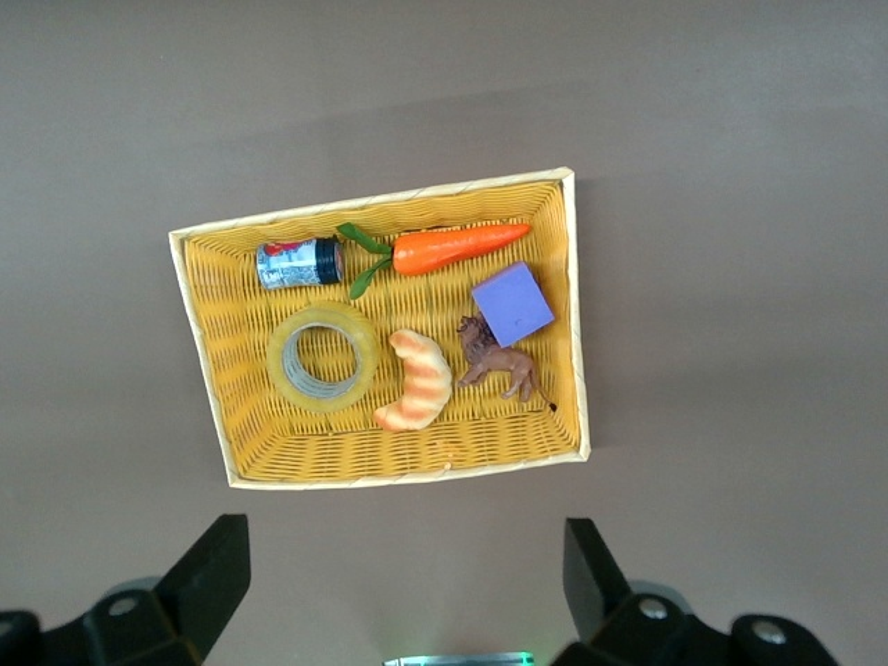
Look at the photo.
Query: How close are the fingertips to the tape, distance-wise? Roughly is fine.
Result: Estimated at 428 mm.
Query: Tool tip moves 500 mm along its heading. Still short of the croissant afterwards?
Result: No.
